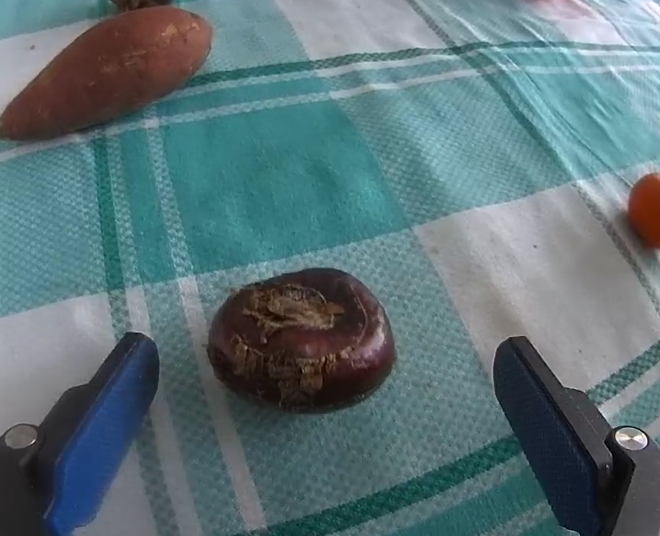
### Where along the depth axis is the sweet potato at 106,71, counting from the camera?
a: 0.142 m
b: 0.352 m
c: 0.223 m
a

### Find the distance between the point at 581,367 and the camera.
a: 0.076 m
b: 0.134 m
b

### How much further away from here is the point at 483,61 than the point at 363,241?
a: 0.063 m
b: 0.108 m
a

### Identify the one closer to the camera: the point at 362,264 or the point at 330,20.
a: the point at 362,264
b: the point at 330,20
a

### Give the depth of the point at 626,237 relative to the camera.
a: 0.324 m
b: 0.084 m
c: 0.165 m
c

